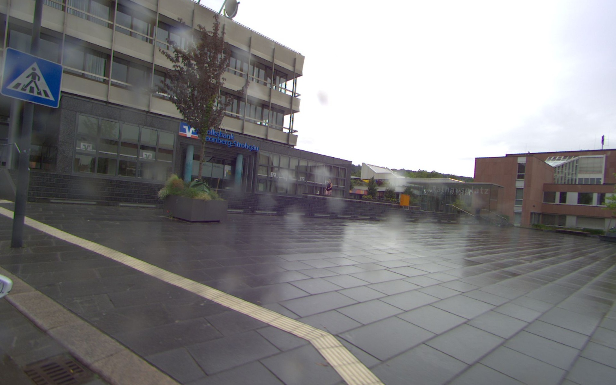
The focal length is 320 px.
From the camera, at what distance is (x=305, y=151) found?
27.0m

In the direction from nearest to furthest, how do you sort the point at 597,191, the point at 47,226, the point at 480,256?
the point at 47,226 → the point at 480,256 → the point at 597,191

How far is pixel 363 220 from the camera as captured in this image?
70.3ft

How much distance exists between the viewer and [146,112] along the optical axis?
2244 centimetres

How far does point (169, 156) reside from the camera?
19.7m

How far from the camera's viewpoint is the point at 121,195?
1257 centimetres

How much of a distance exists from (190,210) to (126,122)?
11425mm

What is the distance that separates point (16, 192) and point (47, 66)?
712 centimetres

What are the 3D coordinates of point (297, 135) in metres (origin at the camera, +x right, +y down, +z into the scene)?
(-1.15, -6.27, 31.38)

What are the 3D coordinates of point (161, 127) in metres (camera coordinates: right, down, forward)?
(-9.03, -4.32, 19.31)

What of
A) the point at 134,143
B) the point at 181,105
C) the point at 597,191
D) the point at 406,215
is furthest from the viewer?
the point at 597,191

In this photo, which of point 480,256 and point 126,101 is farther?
point 126,101

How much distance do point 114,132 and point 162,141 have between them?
2566 mm

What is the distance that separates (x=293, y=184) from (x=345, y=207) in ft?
20.7

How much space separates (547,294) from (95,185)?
1481cm

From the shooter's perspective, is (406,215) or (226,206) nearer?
(226,206)

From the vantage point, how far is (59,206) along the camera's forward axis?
1059cm

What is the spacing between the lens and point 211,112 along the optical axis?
11.4 metres

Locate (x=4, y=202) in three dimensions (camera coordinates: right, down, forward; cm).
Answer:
(-922, 4, 957)

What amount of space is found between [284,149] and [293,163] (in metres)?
1.60

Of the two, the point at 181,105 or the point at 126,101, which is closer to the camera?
the point at 181,105

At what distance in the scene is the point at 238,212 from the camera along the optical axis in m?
15.3

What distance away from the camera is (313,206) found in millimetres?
20024
